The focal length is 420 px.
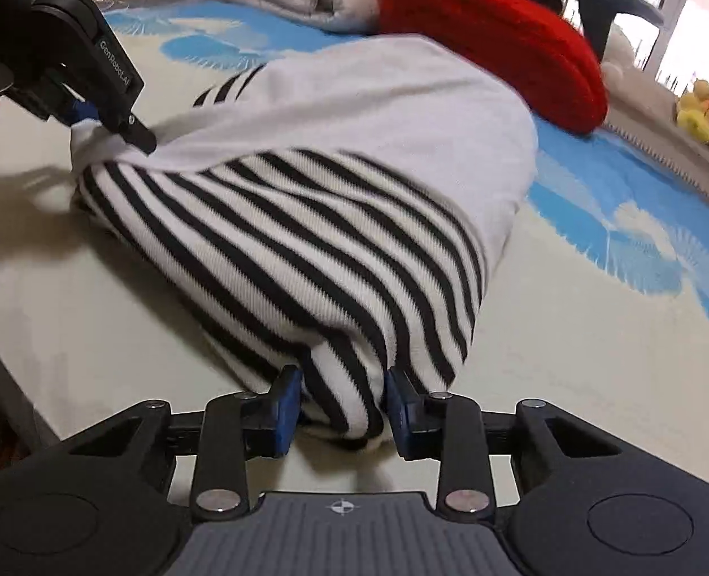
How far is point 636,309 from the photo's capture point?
1.104ft

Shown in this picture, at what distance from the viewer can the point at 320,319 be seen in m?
0.146

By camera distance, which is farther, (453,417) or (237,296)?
(237,296)

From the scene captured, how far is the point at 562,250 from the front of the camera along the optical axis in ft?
1.223

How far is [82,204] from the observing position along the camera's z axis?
0.750 ft

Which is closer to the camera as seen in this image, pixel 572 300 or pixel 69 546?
pixel 69 546

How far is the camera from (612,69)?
1.120 meters

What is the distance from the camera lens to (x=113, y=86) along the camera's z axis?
16.9cm

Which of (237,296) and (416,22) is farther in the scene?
(416,22)

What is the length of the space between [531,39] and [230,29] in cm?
63.5

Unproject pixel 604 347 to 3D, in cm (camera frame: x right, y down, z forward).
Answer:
(18.9, 4.5, 27.8)

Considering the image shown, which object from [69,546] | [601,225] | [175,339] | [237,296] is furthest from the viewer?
[601,225]

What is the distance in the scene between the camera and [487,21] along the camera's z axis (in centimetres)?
76.2

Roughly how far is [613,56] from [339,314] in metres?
1.556

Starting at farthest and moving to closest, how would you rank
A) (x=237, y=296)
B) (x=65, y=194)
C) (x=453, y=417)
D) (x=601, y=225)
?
(x=601, y=225) > (x=65, y=194) > (x=237, y=296) > (x=453, y=417)

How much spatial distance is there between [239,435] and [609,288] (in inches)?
14.89

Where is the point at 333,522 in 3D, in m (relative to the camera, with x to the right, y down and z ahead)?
(-0.003, 0.034, 0.054)

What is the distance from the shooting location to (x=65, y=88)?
0.188 meters

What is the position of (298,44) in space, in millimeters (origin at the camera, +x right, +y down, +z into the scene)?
(-108, -473, 719)

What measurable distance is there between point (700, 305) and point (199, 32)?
36.02 inches

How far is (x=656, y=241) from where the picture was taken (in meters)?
0.503

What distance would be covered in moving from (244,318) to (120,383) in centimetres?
6.6
